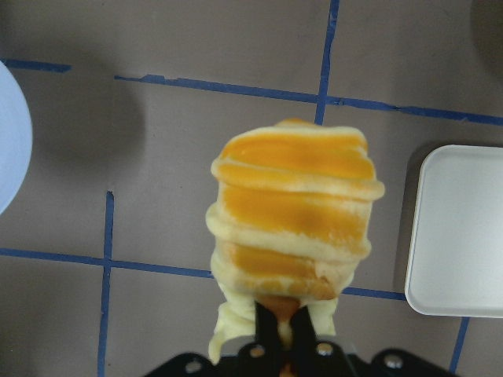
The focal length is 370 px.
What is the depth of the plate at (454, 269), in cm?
48.5
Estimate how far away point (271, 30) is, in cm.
42.6
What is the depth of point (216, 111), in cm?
44.2
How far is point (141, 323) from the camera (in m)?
0.493
